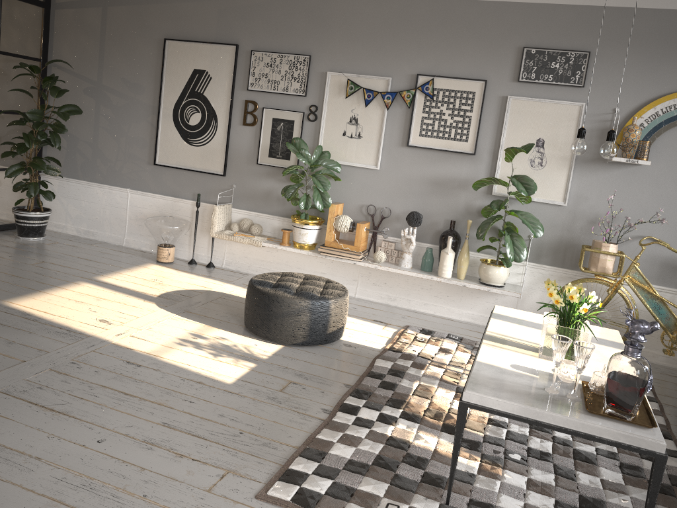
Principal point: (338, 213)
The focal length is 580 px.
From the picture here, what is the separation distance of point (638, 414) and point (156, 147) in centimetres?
486

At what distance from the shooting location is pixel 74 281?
4.67 metres

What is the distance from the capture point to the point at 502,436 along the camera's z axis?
9.73 feet

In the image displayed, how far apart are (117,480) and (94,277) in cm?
288

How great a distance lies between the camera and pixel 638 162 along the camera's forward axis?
4.19 m

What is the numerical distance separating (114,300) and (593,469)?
3.32 meters

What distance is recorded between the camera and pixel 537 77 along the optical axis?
4591 millimetres

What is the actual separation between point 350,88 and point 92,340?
288 centimetres

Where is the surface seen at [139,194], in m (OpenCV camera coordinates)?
(-2.02, -0.20, 5.96)

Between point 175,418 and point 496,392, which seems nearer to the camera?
point 496,392

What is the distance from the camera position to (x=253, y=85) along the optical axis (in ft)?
17.8

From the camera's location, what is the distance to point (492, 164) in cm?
479

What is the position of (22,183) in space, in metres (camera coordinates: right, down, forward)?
(-3.11, -0.30, 5.74)

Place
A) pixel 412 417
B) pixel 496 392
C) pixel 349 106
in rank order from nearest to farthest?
1. pixel 496 392
2. pixel 412 417
3. pixel 349 106

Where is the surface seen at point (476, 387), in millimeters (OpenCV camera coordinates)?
(547, 687, 2319)

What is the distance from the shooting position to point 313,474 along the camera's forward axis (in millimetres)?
2428

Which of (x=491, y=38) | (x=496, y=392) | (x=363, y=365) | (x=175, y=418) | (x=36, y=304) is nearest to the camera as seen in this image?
(x=496, y=392)

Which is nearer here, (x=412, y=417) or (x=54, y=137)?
(x=412, y=417)

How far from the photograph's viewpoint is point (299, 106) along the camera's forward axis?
209 inches

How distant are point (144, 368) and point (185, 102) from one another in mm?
3123

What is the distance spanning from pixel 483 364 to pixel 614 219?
2.52 metres

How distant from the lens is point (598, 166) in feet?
14.8

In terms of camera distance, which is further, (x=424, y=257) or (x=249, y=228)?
(x=249, y=228)
